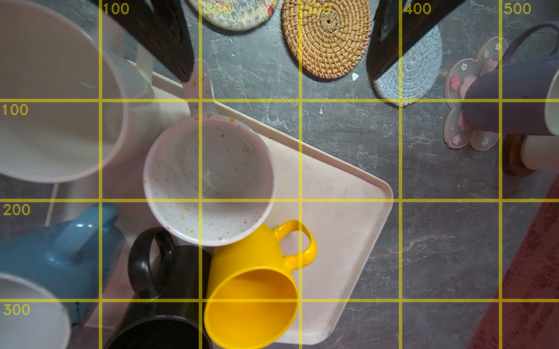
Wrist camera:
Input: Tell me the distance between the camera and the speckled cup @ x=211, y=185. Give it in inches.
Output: ~8.8 inches
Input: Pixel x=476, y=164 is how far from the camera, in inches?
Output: ~13.2 inches
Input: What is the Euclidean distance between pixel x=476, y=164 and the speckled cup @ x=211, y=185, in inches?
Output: ~17.0 inches
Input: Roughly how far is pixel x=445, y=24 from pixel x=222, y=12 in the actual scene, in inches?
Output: ~11.3 inches
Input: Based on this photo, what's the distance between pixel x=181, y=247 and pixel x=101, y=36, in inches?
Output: ~7.7 inches
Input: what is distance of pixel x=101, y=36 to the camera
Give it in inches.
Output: ~4.3 inches
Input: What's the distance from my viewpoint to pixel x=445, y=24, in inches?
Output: ~10.2 inches
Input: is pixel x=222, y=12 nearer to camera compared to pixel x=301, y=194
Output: yes
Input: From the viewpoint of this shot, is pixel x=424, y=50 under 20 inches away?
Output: yes
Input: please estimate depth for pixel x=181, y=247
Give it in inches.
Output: ~9.1 inches
